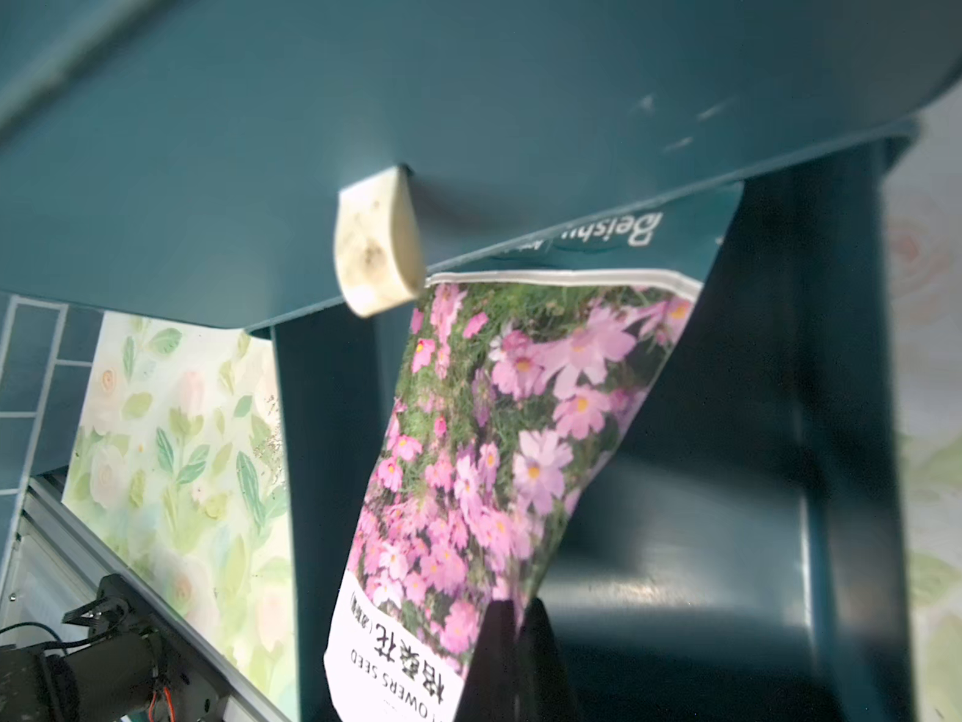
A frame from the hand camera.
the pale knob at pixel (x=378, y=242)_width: 1.5 centimeters
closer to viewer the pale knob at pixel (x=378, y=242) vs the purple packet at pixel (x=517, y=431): The pale knob
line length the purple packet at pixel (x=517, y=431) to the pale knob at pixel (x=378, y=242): 4.9 centimeters
